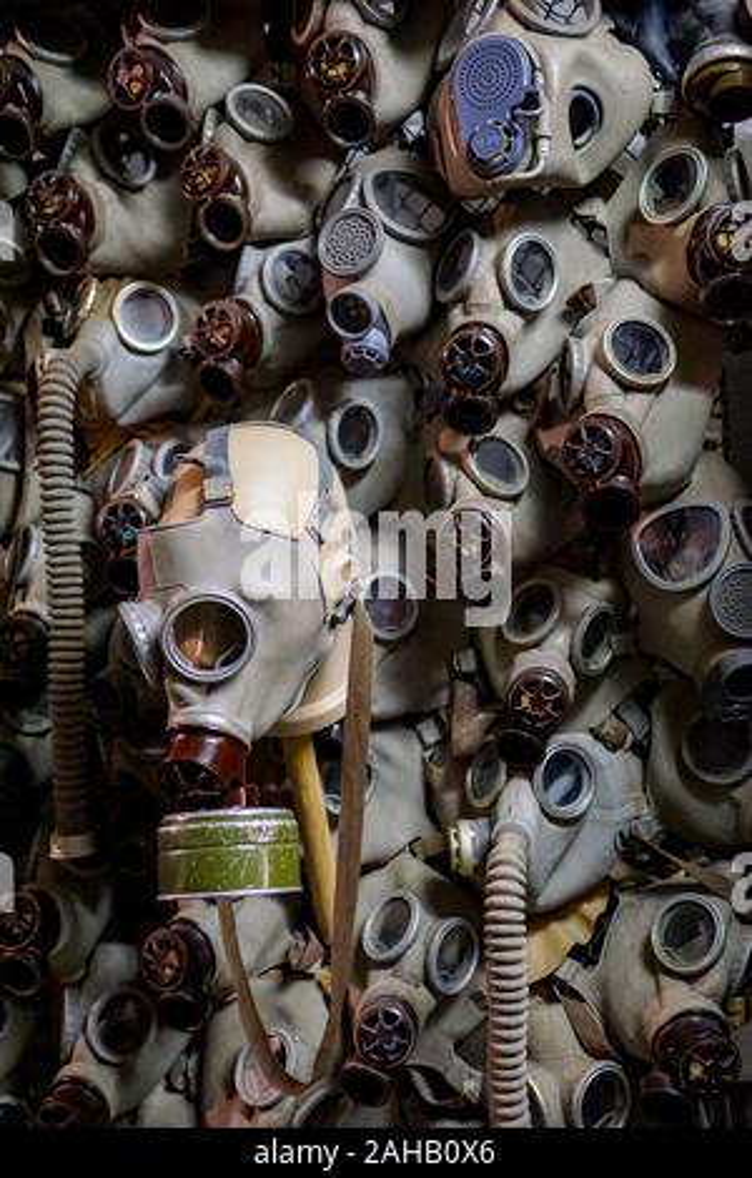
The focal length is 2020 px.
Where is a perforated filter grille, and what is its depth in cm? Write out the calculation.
Location: (492, 76)
Endpoints: (472, 106), (517, 41)
Size in pixels = √((517 − 472)² + (106 − 41)²) = 79 px
True size ≈ 6.6 cm
Depth = focal length × true size / size in pixels = 2020 × 6.6 / 79 = 168.8 cm
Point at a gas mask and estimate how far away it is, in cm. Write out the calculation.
Location: (241, 645)
Endpoints: (216, 891), (261, 424)
Size in pixels = √((261 − 216)² + (891 − 424)²) = 469 px
True size ≈ 36.7 cm
Depth = focal length × true size / size in pixels = 2020 × 36.7 / 469 = 158.1 cm
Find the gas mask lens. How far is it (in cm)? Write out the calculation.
Location: (209, 637)
Endpoints: (164, 645), (251, 632)
Size in pixels = √((251 − 164)² + (645 − 632)²) = 88 px
True size ≈ 6.9 cm
Depth = focal length × true size / size in pixels = 2020 × 6.9 / 88 = 158.4 cm
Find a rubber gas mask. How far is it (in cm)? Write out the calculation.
Location: (409, 973)
Endpoints: (382, 1101), (427, 868)
Size in pixels = √((427 − 382)² + (1101 − 868)²) = 237 px
True size ≈ 21.2 cm
Depth = focal length × true size / size in pixels = 2020 × 21.2 / 237 = 180.7 cm
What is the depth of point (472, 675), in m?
1.843
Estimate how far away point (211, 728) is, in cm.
154.2
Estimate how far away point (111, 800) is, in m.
1.886
